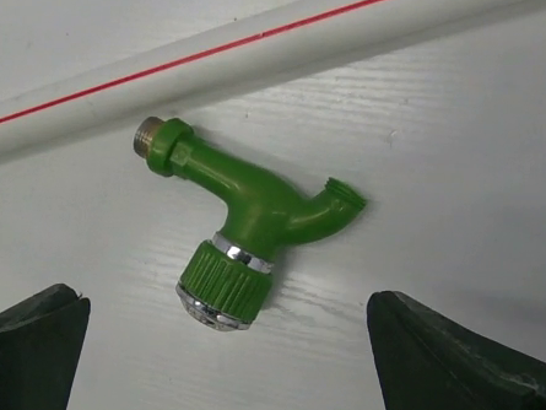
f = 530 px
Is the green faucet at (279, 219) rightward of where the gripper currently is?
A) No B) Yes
B)
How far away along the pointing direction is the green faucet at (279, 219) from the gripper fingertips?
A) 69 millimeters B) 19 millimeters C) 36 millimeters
A)
